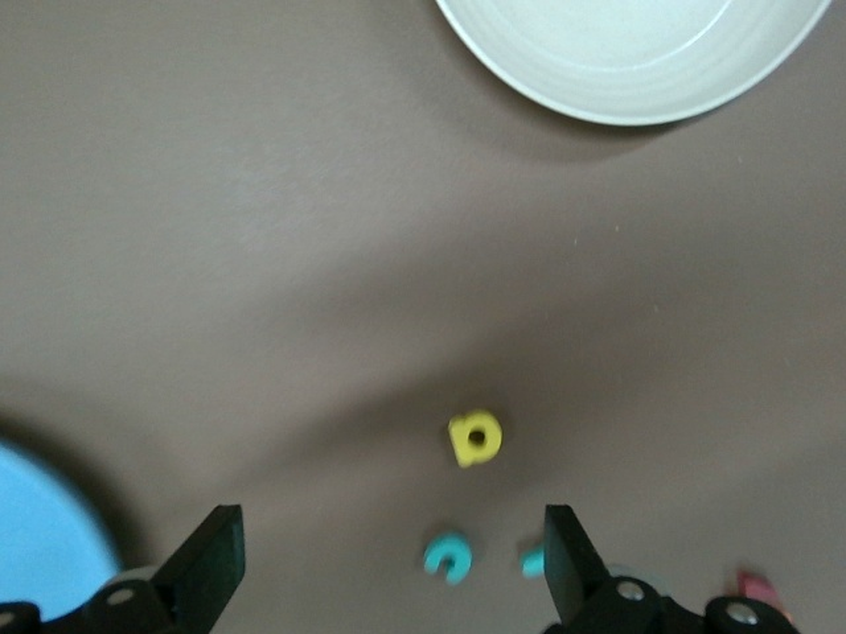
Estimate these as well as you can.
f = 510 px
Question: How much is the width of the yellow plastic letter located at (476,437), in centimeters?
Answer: 2.7 cm.

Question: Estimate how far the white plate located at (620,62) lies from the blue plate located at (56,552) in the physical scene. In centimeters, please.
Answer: 36.5 cm.

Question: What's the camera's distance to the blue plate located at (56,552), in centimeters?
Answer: 25.2 cm.

